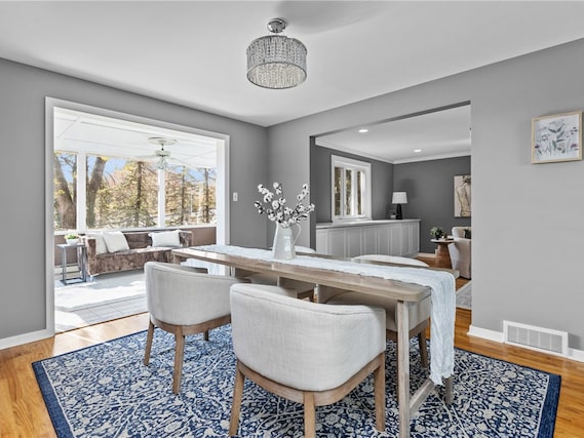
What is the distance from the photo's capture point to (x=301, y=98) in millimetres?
3598

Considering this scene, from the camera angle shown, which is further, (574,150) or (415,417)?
(574,150)

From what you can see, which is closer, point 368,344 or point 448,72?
point 368,344

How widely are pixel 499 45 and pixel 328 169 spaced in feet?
11.7

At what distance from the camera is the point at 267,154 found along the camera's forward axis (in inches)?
188

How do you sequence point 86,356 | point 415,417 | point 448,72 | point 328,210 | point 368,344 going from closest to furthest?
point 368,344, point 415,417, point 86,356, point 448,72, point 328,210

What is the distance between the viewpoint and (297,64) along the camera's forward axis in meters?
1.99

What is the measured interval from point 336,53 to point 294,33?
457mm

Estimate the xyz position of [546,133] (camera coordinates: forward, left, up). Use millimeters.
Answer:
(2551, -1933, 649)

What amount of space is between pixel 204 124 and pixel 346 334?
3.42 m

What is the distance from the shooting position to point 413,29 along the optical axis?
2256mm

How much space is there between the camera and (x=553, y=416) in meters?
1.76

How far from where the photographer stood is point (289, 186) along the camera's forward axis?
452 centimetres

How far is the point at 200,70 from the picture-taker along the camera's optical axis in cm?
280

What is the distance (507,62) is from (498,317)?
84.0 inches

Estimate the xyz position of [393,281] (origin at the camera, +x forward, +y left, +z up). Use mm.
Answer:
(1607, -494, -306)

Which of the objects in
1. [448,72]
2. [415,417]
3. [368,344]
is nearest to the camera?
[368,344]

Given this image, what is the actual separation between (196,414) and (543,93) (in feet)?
10.8

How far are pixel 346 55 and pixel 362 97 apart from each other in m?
1.05

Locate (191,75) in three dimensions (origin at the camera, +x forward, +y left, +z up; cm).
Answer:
(290, 92, 131)

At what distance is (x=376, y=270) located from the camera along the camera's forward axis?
6.09 ft

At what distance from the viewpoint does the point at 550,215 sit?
2577 mm
